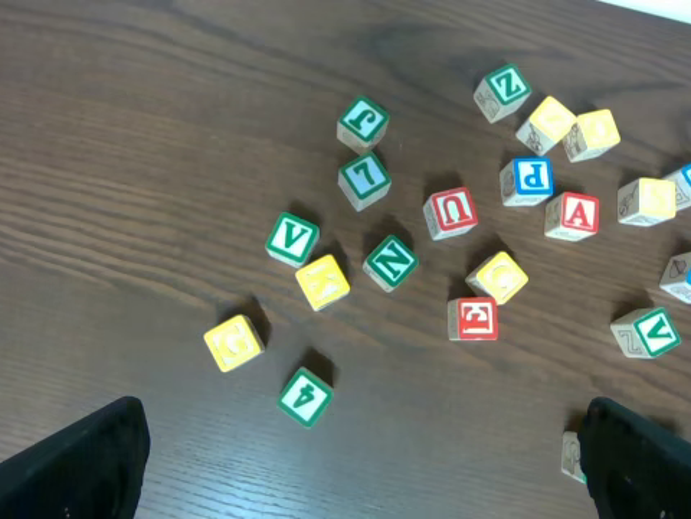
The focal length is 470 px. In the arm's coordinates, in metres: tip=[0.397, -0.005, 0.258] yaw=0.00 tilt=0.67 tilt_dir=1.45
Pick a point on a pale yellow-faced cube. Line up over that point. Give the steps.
Pale yellow-faced cube: at (320, 276)
Where the gripper would land: (324, 375)
Offset right in the picture ~ -0.006 m
Offset up in the picture ~ 0.070 m
Picture right, in the arm's axes = (cos(yaw), sin(yaw)) = (cos(0.00), sin(0.00)) = (1.000, 0.000)
Picture up, in the arm's axes = (-sin(yaw), cos(yaw)) = (0.000, 1.000)
Move = offset right * picture right + offset up * picture up = -0.006 * (1.000, 0.000) + 0.070 * (0.000, 1.000) = (-0.006, 0.070) m
Goal = tip + move = (0.397, -0.005) + (-0.006, 0.070) = (0.391, 0.065) m
Length of the move = sqrt((-0.006)**2 + 0.070**2) = 0.070 m
Lined up to begin with (within 0.02 m)? 0.070 >= 0.02, so no
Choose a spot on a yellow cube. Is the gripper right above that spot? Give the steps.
Yellow cube: at (495, 280)
Where the gripper would land: (324, 375)
Offset right in the picture ~ 0.123 m
Offset up in the picture ~ 0.070 m
Picture right, in the arm's axes = (cos(yaw), sin(yaw)) = (cos(0.00), sin(0.00)) = (1.000, 0.000)
Picture up, in the arm's axes = (-sin(yaw), cos(yaw)) = (0.000, 1.000)
Move = offset right * picture right + offset up * picture up = 0.123 * (1.000, 0.000) + 0.070 * (0.000, 1.000) = (0.123, 0.070) m
Goal = tip + move = (0.397, -0.005) + (0.123, 0.070) = (0.520, 0.065) m
Length of the move = sqrt(0.123**2 + 0.070**2) = 0.142 m
Lined up (within 0.02 m)? 0.142 >= 0.02, so no
